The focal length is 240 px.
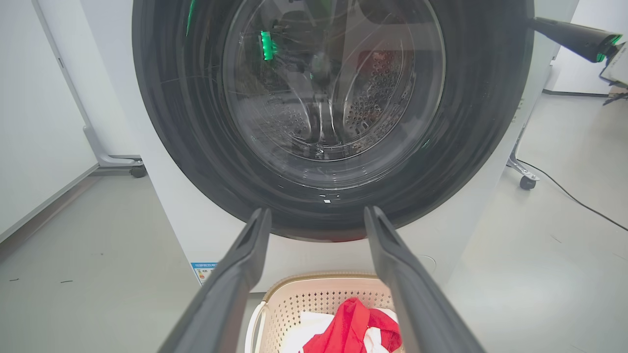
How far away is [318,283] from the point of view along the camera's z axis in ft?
1.48

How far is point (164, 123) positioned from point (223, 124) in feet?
0.23

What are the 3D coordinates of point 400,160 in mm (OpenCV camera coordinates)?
(129, -41, 359)

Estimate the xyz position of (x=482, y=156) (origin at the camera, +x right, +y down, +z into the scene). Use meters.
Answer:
(0.227, -0.044, 0.320)

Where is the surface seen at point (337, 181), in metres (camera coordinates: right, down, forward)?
(0.036, -0.010, 0.378)

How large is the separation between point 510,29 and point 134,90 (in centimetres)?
43.9

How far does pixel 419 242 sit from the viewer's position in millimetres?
475

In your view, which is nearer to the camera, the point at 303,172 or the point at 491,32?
the point at 491,32

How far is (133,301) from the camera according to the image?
0.46m

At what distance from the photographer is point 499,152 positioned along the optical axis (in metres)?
0.35

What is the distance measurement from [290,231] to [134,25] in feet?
1.03

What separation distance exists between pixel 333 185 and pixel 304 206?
5.5 centimetres

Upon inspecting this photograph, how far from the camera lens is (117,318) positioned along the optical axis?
430 millimetres

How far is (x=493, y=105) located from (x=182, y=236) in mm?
532

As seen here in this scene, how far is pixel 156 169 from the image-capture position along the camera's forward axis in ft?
1.19

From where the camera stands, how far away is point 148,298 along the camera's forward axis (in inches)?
18.60

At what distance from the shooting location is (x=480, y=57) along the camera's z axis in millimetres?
270

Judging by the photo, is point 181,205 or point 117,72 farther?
point 181,205

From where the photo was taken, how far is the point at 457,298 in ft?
2.03

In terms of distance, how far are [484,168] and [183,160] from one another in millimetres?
450
